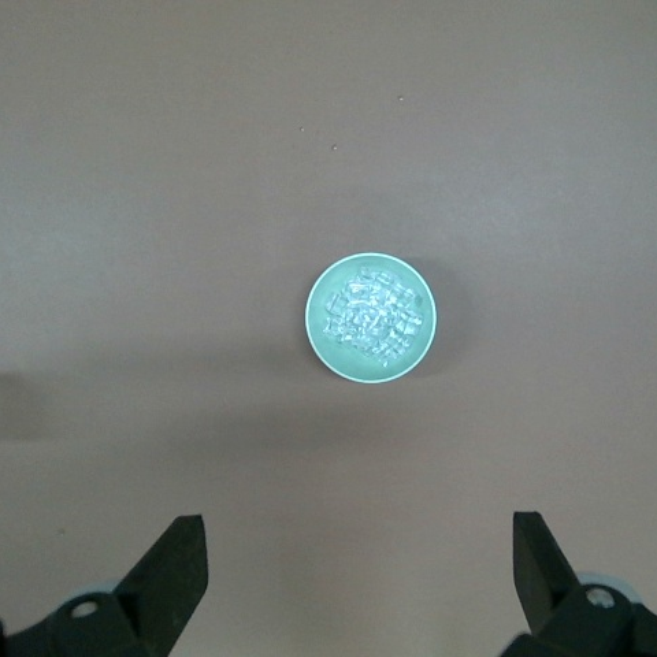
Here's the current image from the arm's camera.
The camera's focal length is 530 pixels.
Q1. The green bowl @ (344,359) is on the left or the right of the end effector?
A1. left

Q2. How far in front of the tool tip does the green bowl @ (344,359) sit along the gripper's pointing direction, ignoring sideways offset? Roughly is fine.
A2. 41 cm

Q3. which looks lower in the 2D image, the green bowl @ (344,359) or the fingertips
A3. the fingertips

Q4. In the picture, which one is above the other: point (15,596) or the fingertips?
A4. the fingertips

